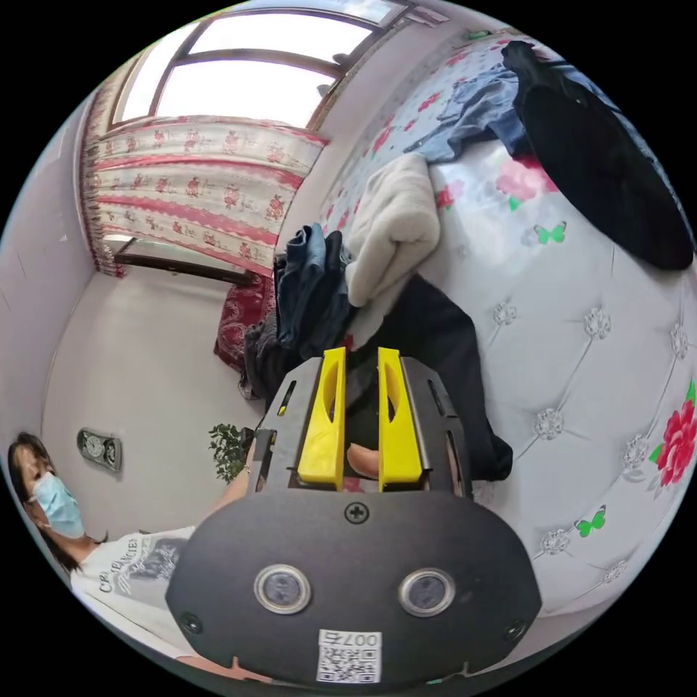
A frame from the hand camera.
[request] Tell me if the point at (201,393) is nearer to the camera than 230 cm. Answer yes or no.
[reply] Yes.
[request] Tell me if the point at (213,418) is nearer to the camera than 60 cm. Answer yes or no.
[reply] No.
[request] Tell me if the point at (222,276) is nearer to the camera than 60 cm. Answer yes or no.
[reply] No.
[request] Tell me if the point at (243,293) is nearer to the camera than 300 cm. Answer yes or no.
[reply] Yes.
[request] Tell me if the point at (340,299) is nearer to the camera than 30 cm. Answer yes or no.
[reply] No.
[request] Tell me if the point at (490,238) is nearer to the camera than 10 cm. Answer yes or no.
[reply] No.
